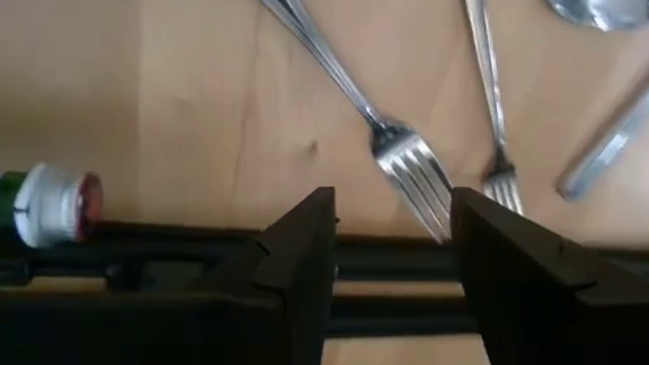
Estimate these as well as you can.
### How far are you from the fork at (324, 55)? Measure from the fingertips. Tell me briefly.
approx 11 cm

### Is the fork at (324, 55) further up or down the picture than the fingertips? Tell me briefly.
In the picture, the fork at (324, 55) appears further up.

